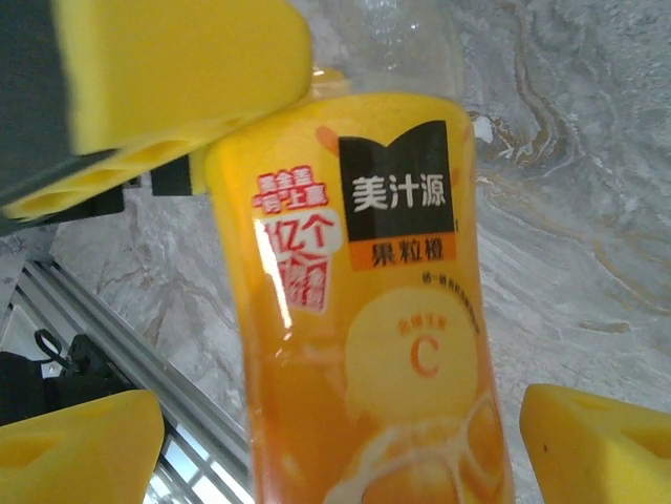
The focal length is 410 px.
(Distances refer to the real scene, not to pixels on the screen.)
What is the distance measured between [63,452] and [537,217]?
0.26 metres

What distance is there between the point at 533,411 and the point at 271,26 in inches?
3.65

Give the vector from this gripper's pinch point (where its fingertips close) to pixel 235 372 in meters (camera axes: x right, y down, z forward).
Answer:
(-0.091, 0.071, 0.270)

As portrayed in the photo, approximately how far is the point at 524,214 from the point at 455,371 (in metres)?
0.21

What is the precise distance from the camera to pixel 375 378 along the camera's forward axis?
71mm

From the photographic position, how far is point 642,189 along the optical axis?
230 millimetres

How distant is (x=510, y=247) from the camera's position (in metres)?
0.26

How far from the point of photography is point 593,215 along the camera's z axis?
0.788ft

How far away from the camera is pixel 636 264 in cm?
22.5

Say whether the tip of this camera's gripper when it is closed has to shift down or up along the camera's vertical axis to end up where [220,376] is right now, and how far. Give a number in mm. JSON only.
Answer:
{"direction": "down", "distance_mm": 77}

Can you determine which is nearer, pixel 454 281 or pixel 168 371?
pixel 454 281

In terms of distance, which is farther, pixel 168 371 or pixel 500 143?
pixel 168 371

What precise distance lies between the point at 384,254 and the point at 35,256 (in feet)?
2.38

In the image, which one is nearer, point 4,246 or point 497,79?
point 497,79

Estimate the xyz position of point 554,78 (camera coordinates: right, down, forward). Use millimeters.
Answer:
(142, -114, 265)

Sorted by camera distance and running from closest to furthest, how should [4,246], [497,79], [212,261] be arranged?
1. [497,79]
2. [212,261]
3. [4,246]

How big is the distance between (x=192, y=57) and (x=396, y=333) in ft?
0.18

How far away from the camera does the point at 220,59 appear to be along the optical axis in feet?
0.21

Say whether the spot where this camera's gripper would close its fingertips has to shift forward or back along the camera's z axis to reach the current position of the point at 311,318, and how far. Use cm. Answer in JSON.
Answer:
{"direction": "back", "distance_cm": 2.0}

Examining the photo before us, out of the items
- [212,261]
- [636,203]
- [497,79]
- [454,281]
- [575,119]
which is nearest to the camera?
[454,281]

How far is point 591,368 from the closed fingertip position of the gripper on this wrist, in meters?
0.20

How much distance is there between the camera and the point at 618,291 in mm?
228

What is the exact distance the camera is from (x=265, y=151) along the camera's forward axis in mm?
78

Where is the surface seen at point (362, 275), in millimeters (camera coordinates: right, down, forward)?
(5, 4, 73)

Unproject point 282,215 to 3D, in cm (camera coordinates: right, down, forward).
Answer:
(-1.0, -0.7, 7.7)

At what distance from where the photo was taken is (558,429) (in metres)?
0.08
